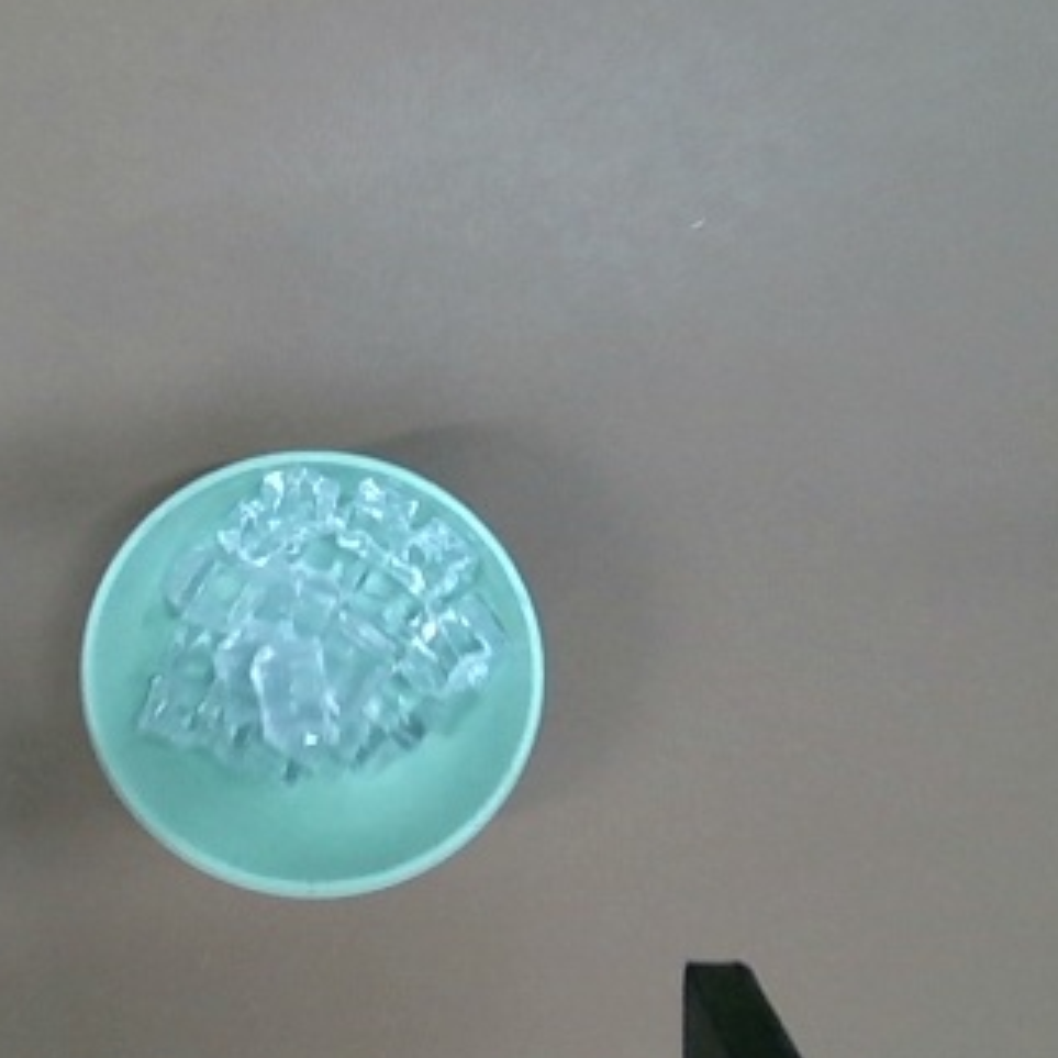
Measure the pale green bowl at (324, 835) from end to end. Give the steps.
True size ≈ 13.3 cm
Edge pixels: (84, 674), (542, 674)
Apparent size = 542 − 84 = 458 px
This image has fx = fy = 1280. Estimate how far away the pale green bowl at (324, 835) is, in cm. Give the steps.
Depth = focal length × true size ÷ apparent size = 1280 × 13.3 ÷ 458 = 37.2 cm
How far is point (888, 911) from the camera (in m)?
0.44
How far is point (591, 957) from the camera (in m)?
0.44
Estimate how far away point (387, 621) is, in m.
0.39
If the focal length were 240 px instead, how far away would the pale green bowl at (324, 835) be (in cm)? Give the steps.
Depth = focal length × true size ÷ apparent size = 240 × 13.3 ÷ 458 = 7.0 cm
